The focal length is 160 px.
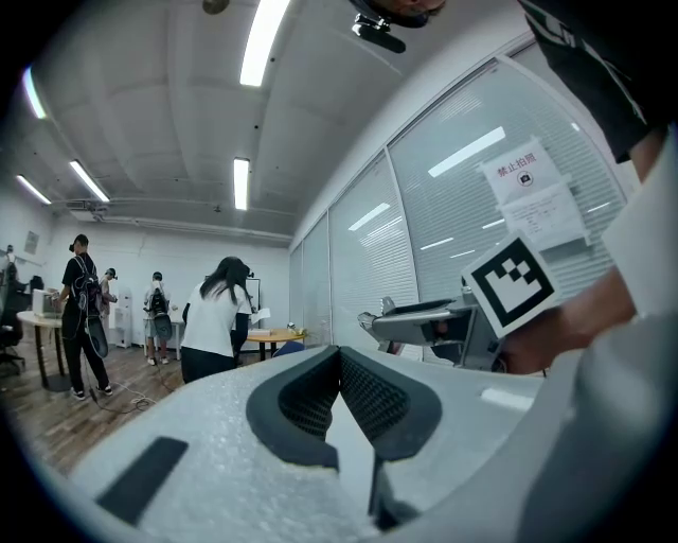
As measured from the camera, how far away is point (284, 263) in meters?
3.98

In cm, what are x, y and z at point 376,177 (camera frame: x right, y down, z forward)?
(32.0, -81.6, 128.7)

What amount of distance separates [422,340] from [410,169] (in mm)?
1185

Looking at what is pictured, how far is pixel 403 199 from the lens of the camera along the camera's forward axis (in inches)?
40.08

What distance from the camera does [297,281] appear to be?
124.32 inches

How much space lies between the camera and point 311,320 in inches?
90.40

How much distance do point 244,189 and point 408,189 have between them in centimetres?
236.1

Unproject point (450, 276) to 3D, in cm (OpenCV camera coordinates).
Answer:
(56.4, 3.3, 72.7)

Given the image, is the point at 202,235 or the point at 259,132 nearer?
the point at 259,132

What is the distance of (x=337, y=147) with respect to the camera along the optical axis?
81.86 inches

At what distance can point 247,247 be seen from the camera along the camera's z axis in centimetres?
363.1

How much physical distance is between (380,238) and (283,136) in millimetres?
2419

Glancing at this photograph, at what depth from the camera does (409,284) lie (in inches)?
36.91

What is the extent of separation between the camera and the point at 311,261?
8.187ft

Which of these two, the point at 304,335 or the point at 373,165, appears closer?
the point at 373,165

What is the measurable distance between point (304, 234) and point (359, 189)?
1651 millimetres

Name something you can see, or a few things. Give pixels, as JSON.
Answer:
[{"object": "paper notice", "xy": [530, 191]}, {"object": "glass partition", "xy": [424, 179]}]
